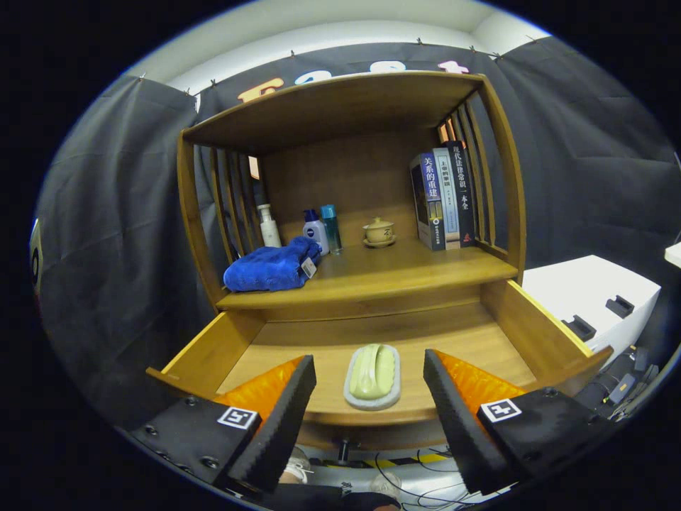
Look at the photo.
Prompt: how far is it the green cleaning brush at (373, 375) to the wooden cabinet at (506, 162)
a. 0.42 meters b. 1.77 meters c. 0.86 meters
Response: a. 0.42 meters

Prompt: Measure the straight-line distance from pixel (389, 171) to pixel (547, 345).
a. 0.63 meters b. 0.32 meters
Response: a. 0.63 meters

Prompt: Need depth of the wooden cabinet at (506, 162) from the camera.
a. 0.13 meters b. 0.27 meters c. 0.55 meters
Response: b. 0.27 meters

